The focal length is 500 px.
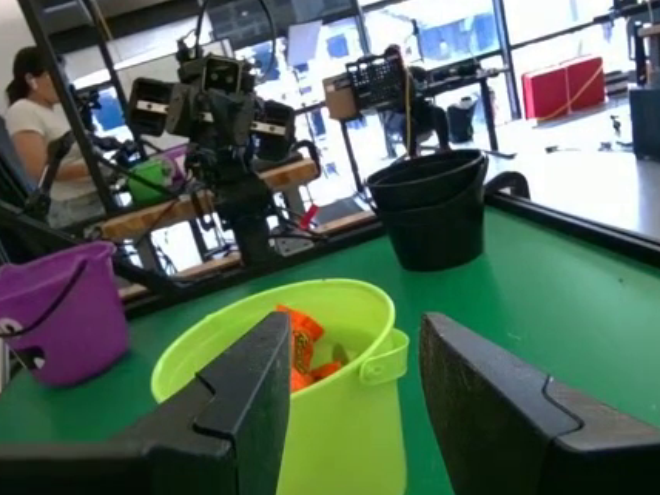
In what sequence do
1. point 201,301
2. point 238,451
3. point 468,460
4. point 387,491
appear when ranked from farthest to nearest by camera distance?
1. point 201,301
2. point 387,491
3. point 468,460
4. point 238,451

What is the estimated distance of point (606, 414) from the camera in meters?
0.065

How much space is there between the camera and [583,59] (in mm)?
4110

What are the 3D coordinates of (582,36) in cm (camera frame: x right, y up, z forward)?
(205.7, 172.6, 414.8)

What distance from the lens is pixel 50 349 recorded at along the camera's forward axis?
0.550 m

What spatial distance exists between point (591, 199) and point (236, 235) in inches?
107.59

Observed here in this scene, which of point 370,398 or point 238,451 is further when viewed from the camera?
point 370,398

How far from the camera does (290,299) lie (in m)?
0.363

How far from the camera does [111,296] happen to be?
596mm

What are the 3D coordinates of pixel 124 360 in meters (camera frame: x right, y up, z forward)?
(-0.261, -0.142, 0.625)

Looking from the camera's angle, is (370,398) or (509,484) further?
(370,398)

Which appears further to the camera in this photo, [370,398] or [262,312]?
[262,312]

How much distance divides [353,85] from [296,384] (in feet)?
9.972

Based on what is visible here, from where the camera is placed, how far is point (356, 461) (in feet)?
0.863

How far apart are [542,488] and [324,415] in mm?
188

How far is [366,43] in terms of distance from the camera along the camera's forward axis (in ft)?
12.958

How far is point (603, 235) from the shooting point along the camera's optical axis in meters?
0.555

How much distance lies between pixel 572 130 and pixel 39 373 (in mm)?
4383

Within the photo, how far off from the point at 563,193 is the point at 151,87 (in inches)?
120.06

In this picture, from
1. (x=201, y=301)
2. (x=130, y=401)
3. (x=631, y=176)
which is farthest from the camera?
(x=631, y=176)

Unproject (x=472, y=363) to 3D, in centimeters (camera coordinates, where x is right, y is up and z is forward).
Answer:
(2.3, -1.9, 8.1)

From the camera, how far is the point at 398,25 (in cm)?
397.7

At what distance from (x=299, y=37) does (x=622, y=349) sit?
3.464m
